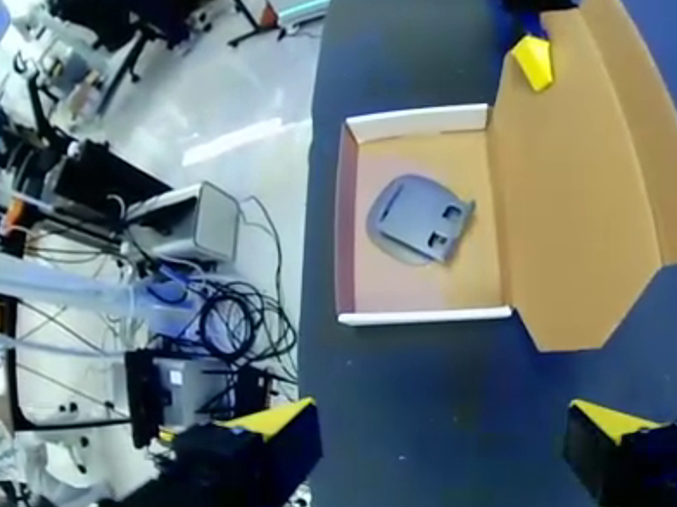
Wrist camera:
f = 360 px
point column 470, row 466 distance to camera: 0.267 m
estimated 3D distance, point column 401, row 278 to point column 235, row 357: 0.947 m
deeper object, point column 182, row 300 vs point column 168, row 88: point column 168, row 88
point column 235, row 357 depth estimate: 1.126 m
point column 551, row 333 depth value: 0.200 m
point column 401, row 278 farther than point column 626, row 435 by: 0.272 m
